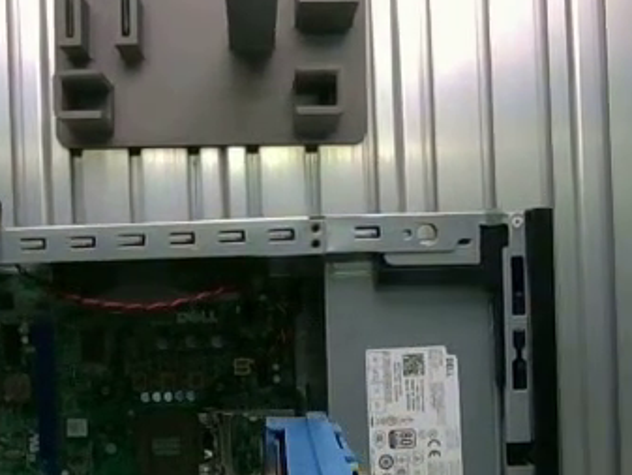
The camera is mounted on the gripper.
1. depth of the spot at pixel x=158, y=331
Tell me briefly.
About 47.6 centimetres from the camera.
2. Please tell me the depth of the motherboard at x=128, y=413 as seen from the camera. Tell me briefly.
It's about 46.9 centimetres away.
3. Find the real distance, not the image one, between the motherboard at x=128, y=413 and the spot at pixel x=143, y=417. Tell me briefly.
Around 1.0 centimetres, point to point.
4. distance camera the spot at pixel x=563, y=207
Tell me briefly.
52.3 centimetres from the camera.
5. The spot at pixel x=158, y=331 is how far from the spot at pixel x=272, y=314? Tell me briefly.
That's roughly 7.6 centimetres.
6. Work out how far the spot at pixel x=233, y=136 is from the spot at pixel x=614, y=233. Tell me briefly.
Just about 26.8 centimetres.
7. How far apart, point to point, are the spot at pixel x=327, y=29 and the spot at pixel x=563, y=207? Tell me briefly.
approx 20.1 centimetres
